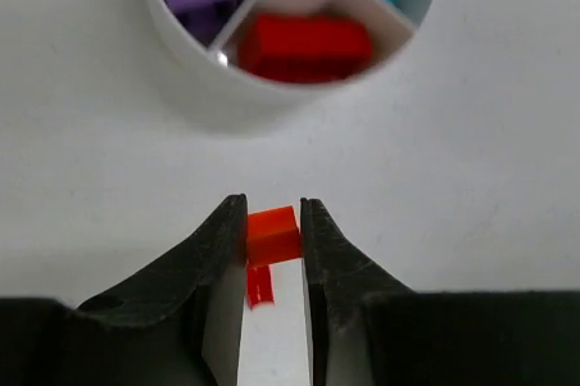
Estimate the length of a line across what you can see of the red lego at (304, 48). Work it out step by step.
Actual size ≈ 6.8 cm
Opposite edges: (240, 45), (371, 53)
Apparent size = √((371 − 240)² + (53 − 45)²) = 131 px
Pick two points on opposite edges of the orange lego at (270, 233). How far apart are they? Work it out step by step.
Actual size ≈ 1.4 cm
Opposite edges: (265, 212), (277, 262)
Apparent size = √((277 − 265)² + (262 − 212)²) = 51 px
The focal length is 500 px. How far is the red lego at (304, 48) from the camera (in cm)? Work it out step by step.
Distance from the camera = focal length × actual size / apparent size = 500 × 6.8 / 131 = 26.0 cm
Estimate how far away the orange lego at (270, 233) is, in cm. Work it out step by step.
Distance from the camera = focal length × actual size / apparent size = 500 × 1.4 / 51 = 13.7 cm
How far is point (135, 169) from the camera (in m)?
0.30
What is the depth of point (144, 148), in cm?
30.5
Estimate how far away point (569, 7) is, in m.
0.39
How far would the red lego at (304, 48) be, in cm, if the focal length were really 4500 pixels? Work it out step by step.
Distance from the camera = focal length × actual size / apparent size = 4500 × 6.8 / 131 = 233.6 cm
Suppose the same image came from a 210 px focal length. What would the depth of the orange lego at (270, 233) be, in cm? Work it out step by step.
Distance from the camera = focal length × actual size / apparent size = 210 × 1.4 / 51 = 5.8 cm
